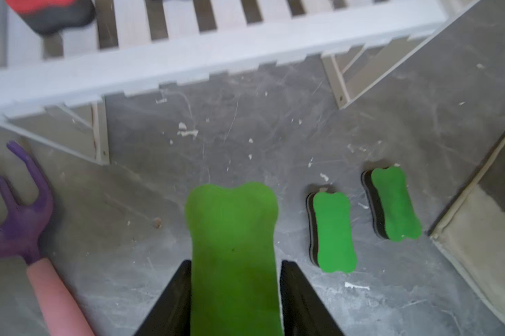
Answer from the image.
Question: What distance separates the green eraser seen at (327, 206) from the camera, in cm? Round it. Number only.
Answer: 24

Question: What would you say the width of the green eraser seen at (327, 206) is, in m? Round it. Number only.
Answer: 0.04

